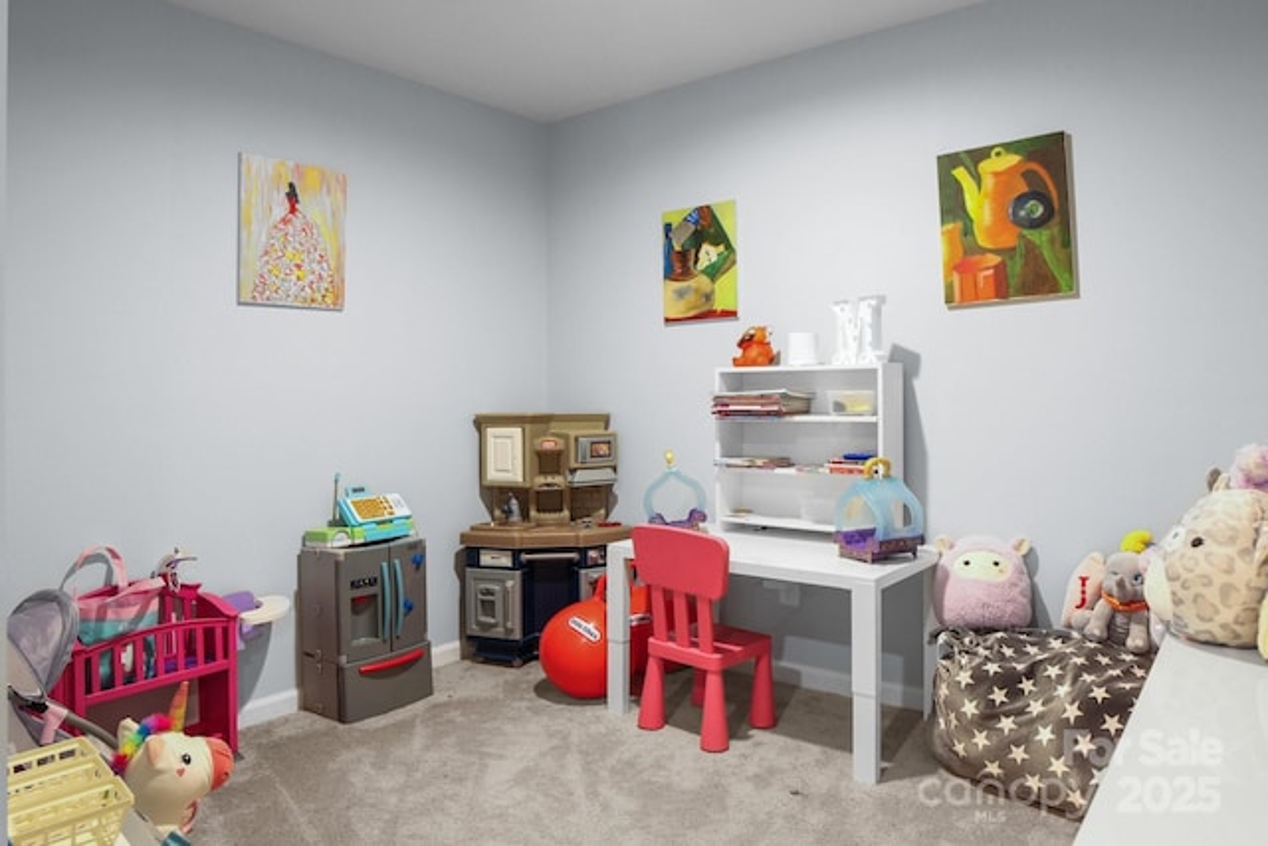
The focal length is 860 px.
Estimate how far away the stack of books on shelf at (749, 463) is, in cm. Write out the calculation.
Opposite edges: (714, 462), (792, 463)
Actual size ≈ 31.7 cm
Size in pixels = √((792 − 714)² + (463 − 462)²) = 78 px
Distance = focal length × actual size ÷ size in pixels = 860 × 31.7 ÷ 78 = 349.5 cm
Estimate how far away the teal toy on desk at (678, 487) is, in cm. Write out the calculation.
Opposite edges: (672, 450), (672, 526)
Actual size ≈ 33.7 cm
Size in pixels = 526 − 450 = 76 px
Distance = focal length × actual size ÷ size in pixels = 860 × 33.7 ÷ 76 = 381.3 cm
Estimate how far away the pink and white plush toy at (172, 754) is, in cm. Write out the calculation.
Opposite edges: (119, 721), (190, 829)
Actual size ≈ 29.3 cm
Size in pixels = √((190 − 119)² + (829 − 721)²) = 129 px
Distance = focal length × actual size ÷ size in pixels = 860 × 29.3 ÷ 129 = 195.3 cm
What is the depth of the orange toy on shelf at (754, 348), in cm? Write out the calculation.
Opposite edges: (732, 358), (777, 358)
Actual size ≈ 18.2 cm
Size in pixels = 777 − 732 = 45 px
Distance = focal length × actual size ÷ size in pixels = 860 × 18.2 ÷ 45 = 347.8 cm
